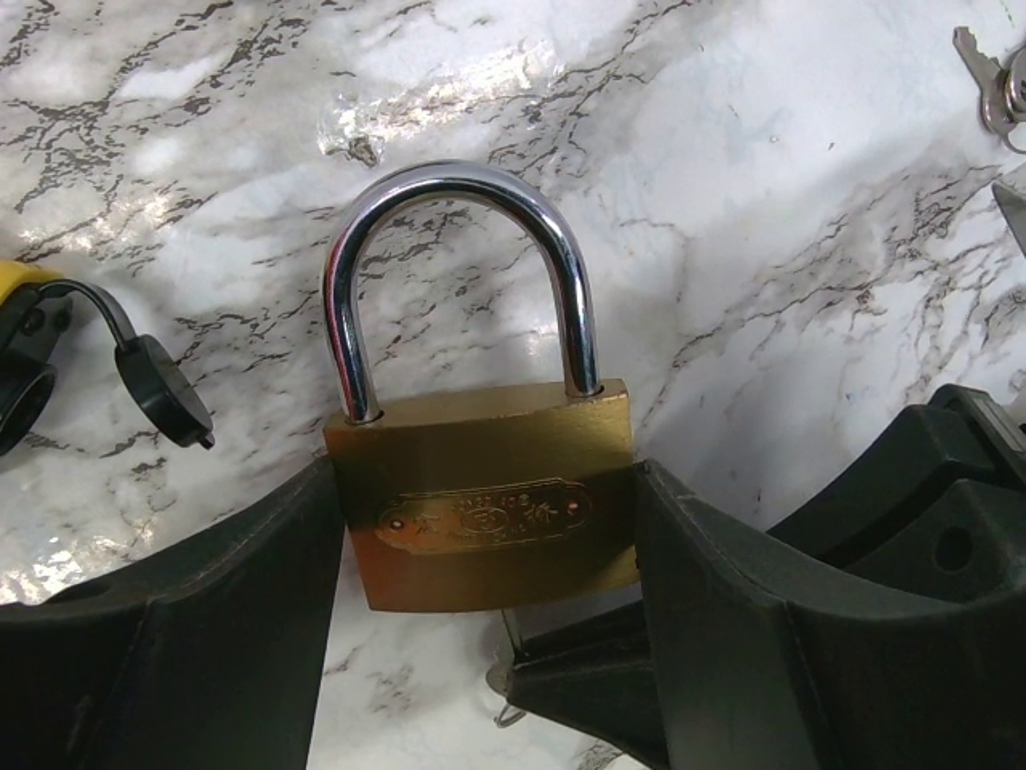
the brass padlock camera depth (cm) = 13.8
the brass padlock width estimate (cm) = 5.4
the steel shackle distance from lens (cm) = 11.3
